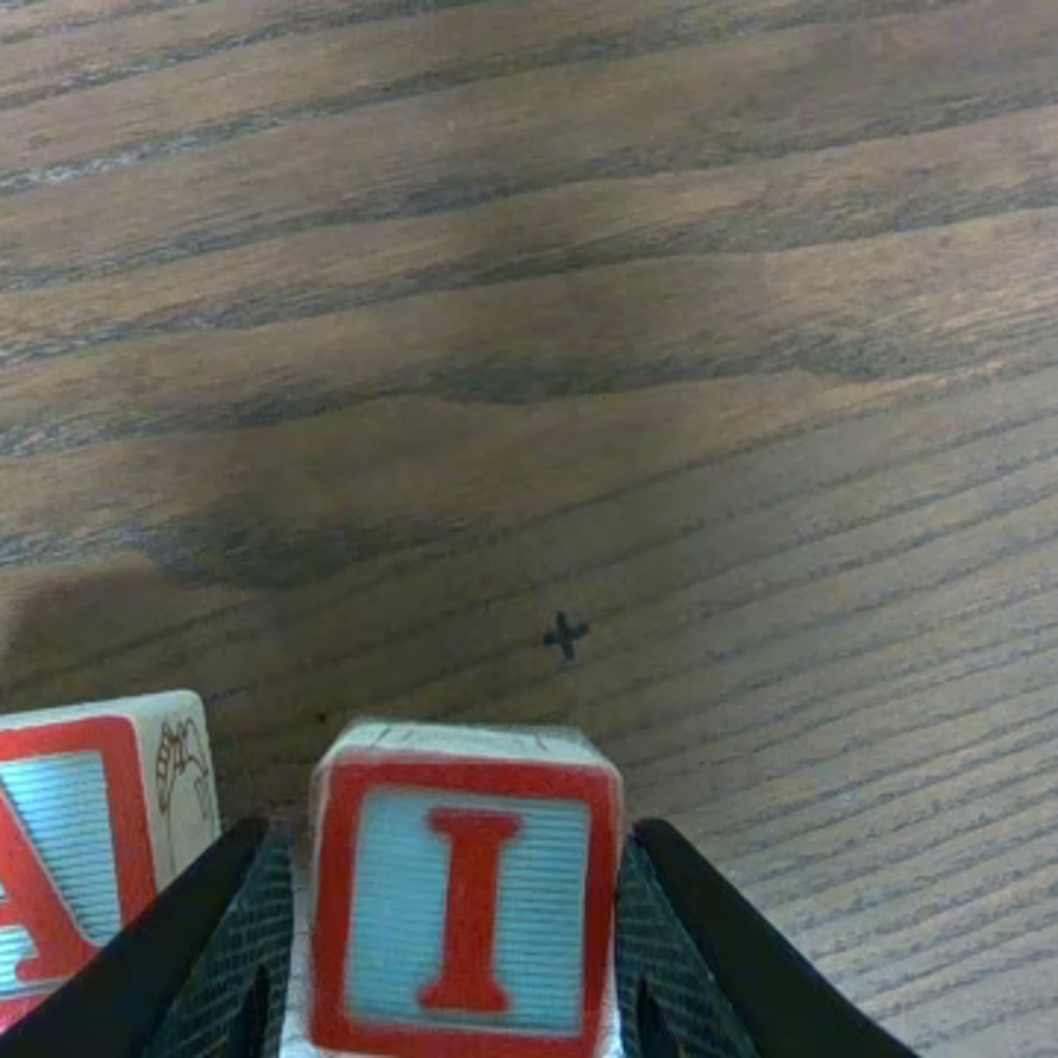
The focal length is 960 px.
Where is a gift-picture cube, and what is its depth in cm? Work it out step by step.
Position in the image: (468, 812)
Endpoints: (315, 886), (612, 894)
Size in pixels = √((612 − 315)² + (894 − 886)²) = 297 px
Physical size ≈ 2.8 cm
Distance from the camera = focal length × physical size ÷ size in pixels = 960 × 2.8 ÷ 297 = 9.1 cm
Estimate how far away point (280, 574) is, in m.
0.126
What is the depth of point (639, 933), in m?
0.084
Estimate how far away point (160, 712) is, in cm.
10.4
